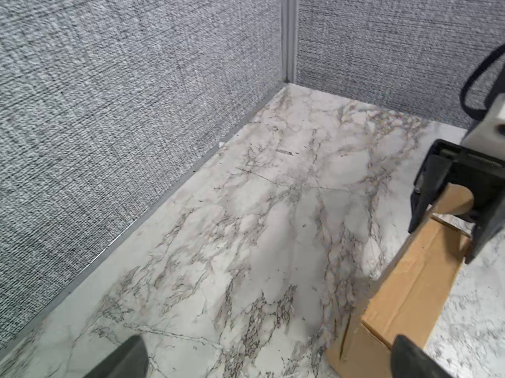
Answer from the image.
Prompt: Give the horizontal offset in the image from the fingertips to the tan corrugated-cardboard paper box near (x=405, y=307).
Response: 11 centimeters right.

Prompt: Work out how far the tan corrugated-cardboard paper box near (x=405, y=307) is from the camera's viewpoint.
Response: Approx. 19 centimeters.

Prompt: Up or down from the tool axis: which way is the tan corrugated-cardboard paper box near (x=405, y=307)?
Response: Down.

